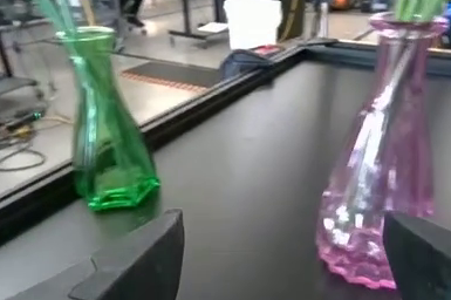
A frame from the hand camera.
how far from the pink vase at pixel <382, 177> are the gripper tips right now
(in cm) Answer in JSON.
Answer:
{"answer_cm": 10.2}
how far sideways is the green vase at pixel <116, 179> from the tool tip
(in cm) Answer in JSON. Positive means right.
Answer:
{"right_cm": -11.4}
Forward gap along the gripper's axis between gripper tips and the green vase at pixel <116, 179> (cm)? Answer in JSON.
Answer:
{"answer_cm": 17.0}
